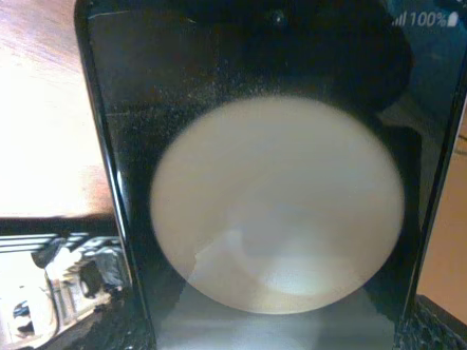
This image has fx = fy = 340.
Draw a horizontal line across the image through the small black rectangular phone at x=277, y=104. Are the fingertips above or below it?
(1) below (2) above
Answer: 1
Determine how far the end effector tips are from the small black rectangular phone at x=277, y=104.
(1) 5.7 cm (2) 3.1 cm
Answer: 1
